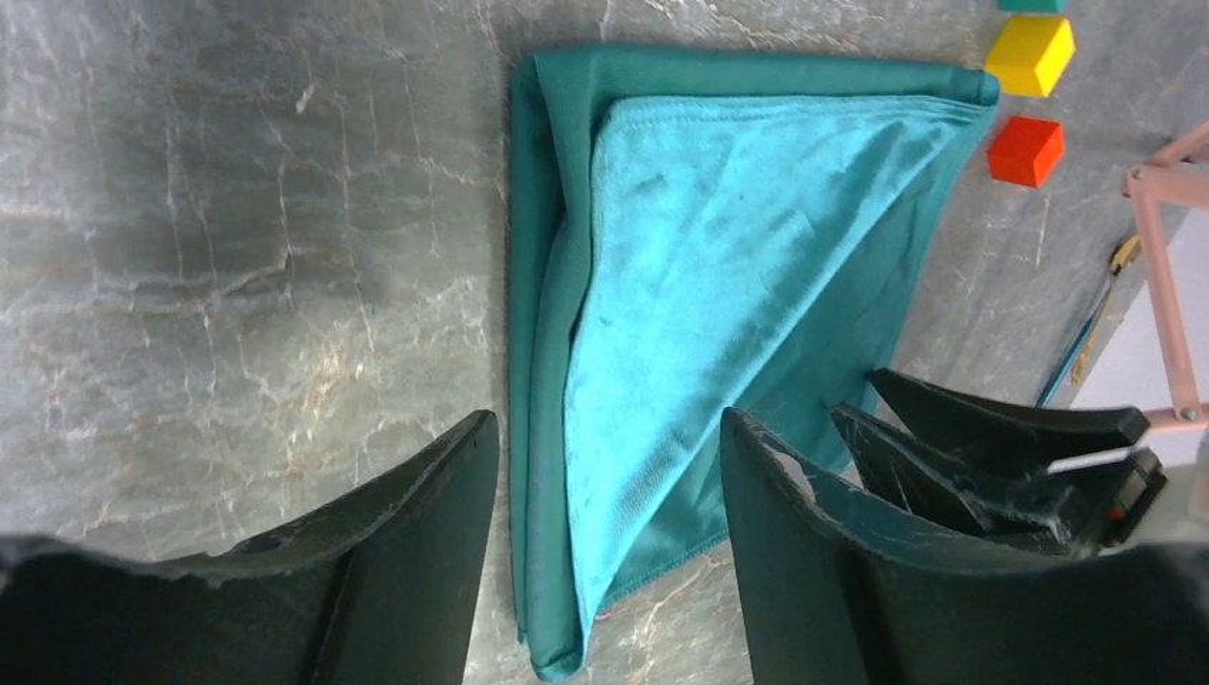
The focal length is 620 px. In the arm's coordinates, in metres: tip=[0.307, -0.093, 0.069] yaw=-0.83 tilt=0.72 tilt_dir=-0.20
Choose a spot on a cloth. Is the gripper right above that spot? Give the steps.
Cloth: pixel (732, 177)
Where the gripper would land: (492, 329)
Error right in the picture ≈ 0.093 m
Error up in the picture ≈ 0.037 m
Picture right, in the arm's axes = (cos(yaw), sin(yaw)) = (cos(-0.83), sin(-0.83)) = (0.675, -0.738)
Picture up, in the arm's axes = (-sin(yaw), cos(yaw)) = (0.738, 0.675)
Move = error right × picture right + error up × picture up = 0.093 × (0.675, -0.738) + 0.037 × (0.738, 0.675) = (0.090, -0.044) m
Goal = tip + move = (0.307, -0.093) + (0.090, -0.044) = (0.397, -0.137) m
Length of the move = √(0.090² + (-0.044)²) = 0.100 m
Lined up (within 0.02 m)? 0.100 ≥ 0.02, so no
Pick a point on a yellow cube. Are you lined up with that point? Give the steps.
Yellow cube: pixel (1030, 56)
Where the gripper would land: (492, 329)
Error right in the picture ≈ 0.266 m
Error up in the picture ≈ 0.072 m
Picture right, in the arm's axes = (cos(yaw), sin(yaw)) = (cos(-0.83), sin(-0.83)) = (0.675, -0.738)
Picture up, in the arm's axes = (-sin(yaw), cos(yaw)) = (0.738, 0.675)
Move = error right × picture right + error up × picture up = 0.266 × (0.675, -0.738) + 0.072 × (0.738, 0.675) = (0.233, -0.148) m
Goal = tip + move = (0.307, -0.093) + (0.233, -0.148) = (0.540, -0.241) m
Length of the move = √(0.233² + (-0.148)²) = 0.276 m
Lined up (within 0.02 m)? 0.276 ≥ 0.02, so no
